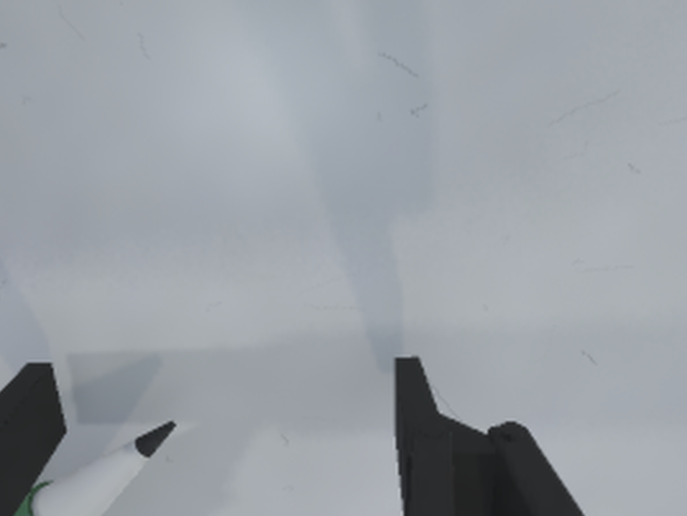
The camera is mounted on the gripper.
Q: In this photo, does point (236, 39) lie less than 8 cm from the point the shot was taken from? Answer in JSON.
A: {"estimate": false}
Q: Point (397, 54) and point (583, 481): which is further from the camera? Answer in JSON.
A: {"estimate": "point (583, 481)"}
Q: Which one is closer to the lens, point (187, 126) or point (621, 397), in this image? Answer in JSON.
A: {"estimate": "point (187, 126)"}
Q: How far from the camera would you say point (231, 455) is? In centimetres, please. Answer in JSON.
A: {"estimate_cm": 18.1}
